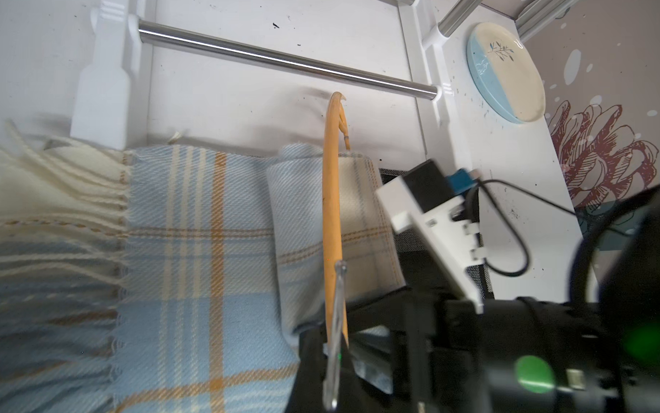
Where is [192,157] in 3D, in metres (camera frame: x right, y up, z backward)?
(-0.112, 0.037, -0.197)

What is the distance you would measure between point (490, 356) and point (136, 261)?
0.732 ft

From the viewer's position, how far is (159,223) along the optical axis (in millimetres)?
181

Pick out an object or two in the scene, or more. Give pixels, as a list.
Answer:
- hanger bar (329, 200)

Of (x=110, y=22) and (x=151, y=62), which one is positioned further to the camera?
(x=151, y=62)

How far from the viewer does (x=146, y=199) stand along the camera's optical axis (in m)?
0.177

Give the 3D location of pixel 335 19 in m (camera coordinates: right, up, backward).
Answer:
(0.008, 0.249, -0.344)

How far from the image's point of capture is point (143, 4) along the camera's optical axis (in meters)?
0.207

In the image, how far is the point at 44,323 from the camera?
0.449 feet

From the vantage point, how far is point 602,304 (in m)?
0.112

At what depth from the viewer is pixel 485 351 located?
0.123m

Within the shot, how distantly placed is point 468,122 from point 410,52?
146 mm

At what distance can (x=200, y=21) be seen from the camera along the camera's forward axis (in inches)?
10.39

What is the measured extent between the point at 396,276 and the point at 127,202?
200 millimetres

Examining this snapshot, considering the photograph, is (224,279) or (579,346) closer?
(579,346)

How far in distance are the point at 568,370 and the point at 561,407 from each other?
16mm

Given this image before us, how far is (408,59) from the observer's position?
1.248 ft

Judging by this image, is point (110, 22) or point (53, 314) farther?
point (110, 22)
